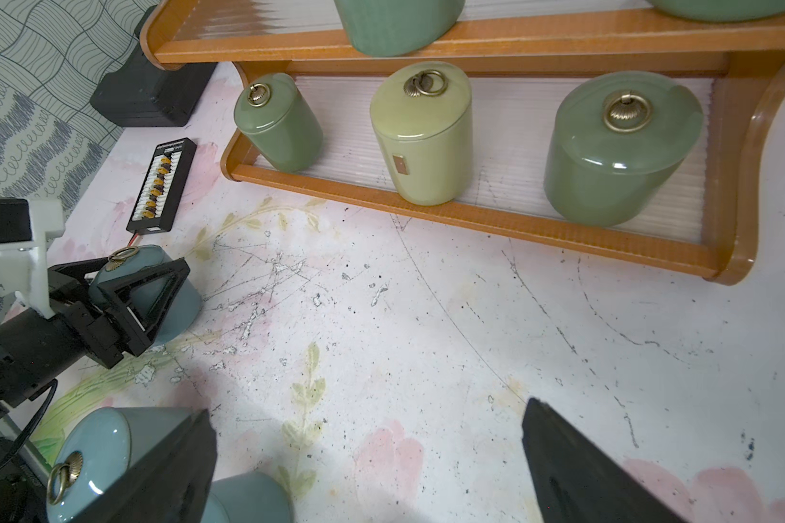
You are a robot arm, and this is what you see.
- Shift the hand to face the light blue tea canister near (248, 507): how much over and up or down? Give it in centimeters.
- Left by 8.6 cm, then down by 17.4 cm
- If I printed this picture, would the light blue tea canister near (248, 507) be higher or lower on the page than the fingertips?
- Lower
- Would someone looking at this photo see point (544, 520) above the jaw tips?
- No
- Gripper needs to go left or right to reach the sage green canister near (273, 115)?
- Left
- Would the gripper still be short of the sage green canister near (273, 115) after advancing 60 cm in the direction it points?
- No
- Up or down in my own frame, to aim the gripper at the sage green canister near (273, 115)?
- Up
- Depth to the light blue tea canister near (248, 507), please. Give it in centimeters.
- About 23.0 cm
